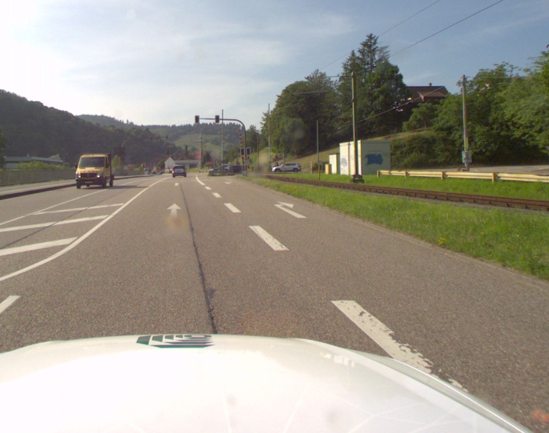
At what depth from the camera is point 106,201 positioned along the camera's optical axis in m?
17.3

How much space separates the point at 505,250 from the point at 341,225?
4190mm

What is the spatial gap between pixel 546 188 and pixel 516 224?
529 inches

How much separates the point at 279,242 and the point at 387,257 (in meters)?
1.98

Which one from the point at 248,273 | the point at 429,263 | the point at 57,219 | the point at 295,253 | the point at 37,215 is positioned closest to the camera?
the point at 248,273

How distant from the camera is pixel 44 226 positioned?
1016 centimetres

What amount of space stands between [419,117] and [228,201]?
73118 millimetres

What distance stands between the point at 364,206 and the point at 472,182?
45.1ft

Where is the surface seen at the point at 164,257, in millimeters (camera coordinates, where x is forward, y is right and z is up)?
(7222, -1791, -650)

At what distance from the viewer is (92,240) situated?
335 inches

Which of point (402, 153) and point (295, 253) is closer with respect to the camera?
point (295, 253)

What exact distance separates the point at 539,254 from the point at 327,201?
809cm

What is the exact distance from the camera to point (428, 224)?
374 inches

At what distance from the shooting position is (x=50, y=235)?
888 cm

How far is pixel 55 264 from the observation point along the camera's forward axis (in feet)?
21.3

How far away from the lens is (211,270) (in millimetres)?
6368

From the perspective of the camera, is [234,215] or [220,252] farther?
[234,215]

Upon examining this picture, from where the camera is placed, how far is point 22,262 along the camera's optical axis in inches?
252

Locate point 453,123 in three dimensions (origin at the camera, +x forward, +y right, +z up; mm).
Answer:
(79986, 27071, 14912)

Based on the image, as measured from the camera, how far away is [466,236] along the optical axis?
805 centimetres

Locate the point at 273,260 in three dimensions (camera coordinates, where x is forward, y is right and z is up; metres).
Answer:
(7.15, -0.09, -0.64)

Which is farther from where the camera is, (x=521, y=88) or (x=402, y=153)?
(x=402, y=153)

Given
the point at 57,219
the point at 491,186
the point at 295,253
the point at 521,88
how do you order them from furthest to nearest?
the point at 521,88 → the point at 491,186 → the point at 57,219 → the point at 295,253
